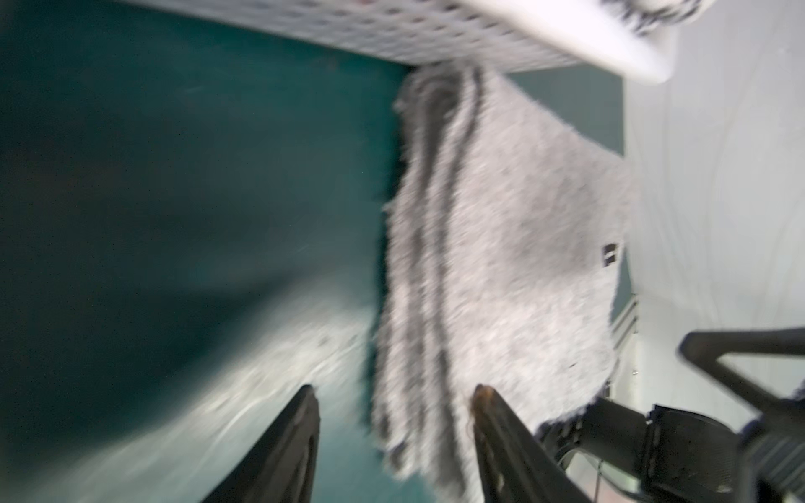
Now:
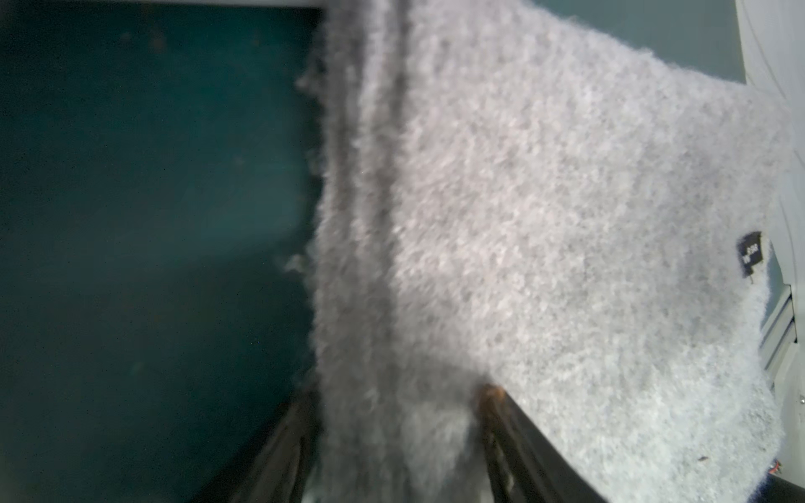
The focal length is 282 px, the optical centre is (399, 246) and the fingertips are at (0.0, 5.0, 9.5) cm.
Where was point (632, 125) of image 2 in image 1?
[558, 166]
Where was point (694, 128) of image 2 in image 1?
[587, 174]
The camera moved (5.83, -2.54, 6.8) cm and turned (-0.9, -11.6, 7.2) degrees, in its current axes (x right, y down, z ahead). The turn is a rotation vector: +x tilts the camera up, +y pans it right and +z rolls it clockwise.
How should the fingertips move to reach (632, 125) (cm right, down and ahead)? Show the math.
Same point in image 1: (558, 166)
Lens distortion: small
With the camera's turn undone = (558, 166) rotated by (0.9, 11.6, -7.2) degrees = (631, 122)
Shift in y = 122 - 125 = -3 px, too small to triangulate
Depth ~ 11.0 cm
Right of the camera ~ 9.1 cm
Down from the camera ~ -4.5 cm
Offset = (right, down, depth) - fingertips = (9.1, -4.5, 11.0) - (0.0, 5.0, 9.5) = (9.1, -9.5, 1.5) cm
Between the fingers? no
